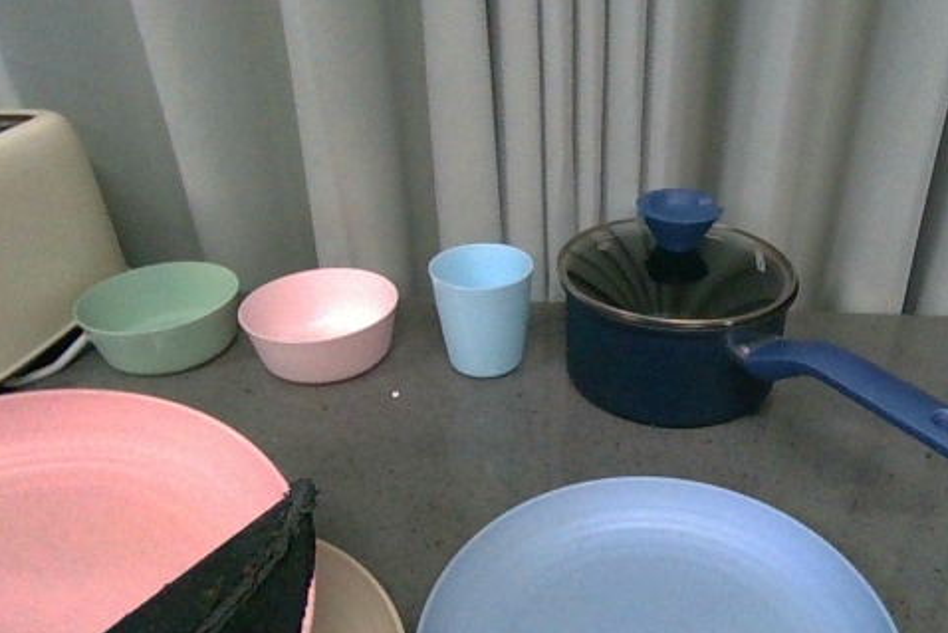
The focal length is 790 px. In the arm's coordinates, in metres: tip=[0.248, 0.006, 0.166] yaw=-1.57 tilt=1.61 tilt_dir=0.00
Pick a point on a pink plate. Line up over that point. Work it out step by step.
Pink plate: at (72, 528)
Where the gripper would land: below the image
Offset right in the image ≈ -0.243 m
Offset up in the image ≈ 0.202 m
Image right, in the arm's axes = (cos(yaw), sin(yaw)) = (cos(-1.57), sin(-1.57)) = (0.001, -1.000)
Image up, in the arm's axes = (-sin(yaw), cos(yaw)) = (1.000, 0.001)
Move = offset right × image right + offset up × image up = -0.243 × (0.001, -1.000) + 0.202 × (1.000, 0.001) = (0.202, 0.243) m
Target = tip + move = (0.248, 0.006) + (0.202, 0.243) = (0.450, 0.249) m
Distance to move = √(0.202² + 0.243²) = 0.316 m
Already lined up (within 0.02 m)? 0.316 ≥ 0.02, so no
